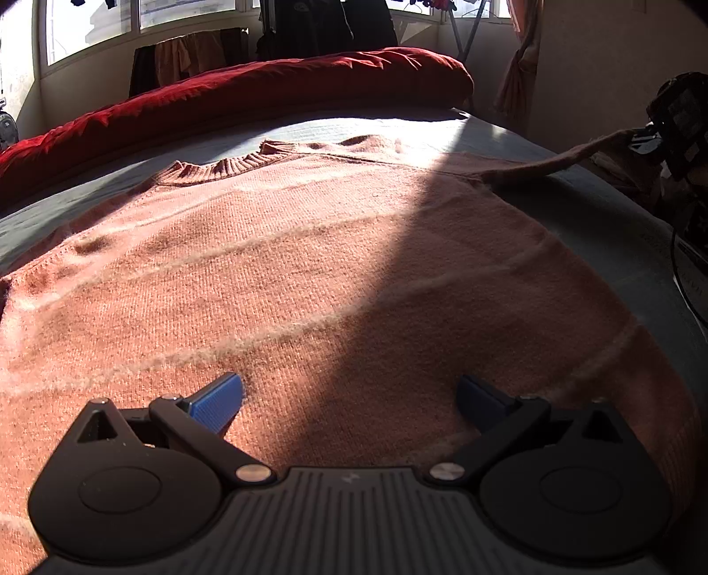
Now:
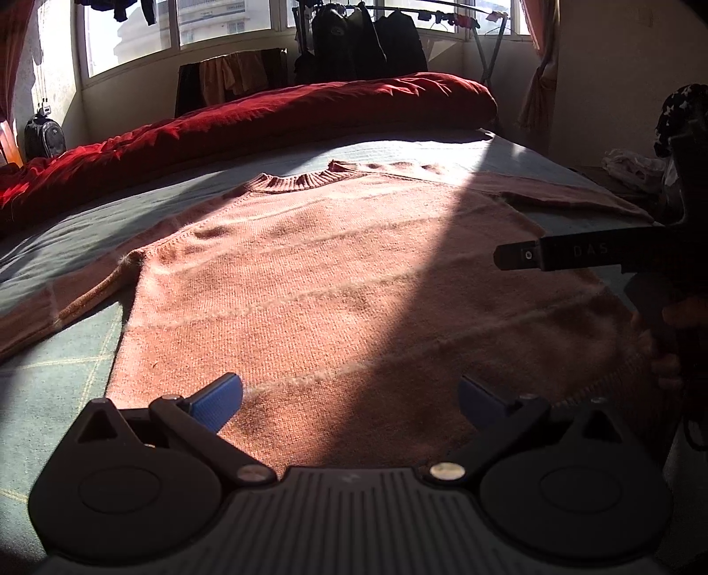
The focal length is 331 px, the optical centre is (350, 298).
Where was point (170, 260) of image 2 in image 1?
[40, 288]
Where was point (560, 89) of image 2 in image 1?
[541, 73]
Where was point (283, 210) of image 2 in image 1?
[179, 210]
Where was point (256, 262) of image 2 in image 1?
[119, 295]
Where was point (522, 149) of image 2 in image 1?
[503, 131]
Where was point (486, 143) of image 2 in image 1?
[461, 122]
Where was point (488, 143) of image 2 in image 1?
[463, 122]
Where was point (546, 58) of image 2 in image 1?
[526, 40]
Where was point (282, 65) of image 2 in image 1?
[242, 45]
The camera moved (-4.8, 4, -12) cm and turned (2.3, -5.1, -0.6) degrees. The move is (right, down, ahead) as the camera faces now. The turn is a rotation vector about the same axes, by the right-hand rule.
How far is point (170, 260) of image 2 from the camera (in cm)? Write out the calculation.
In image 1: (40, 288)
Lens distortion: too large to triangulate
Depth by eye: about 33.9 cm
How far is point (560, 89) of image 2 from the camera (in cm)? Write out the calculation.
In image 1: (541, 73)
Lens distortion: too large to triangulate
Depth by eye: about 134.6 cm
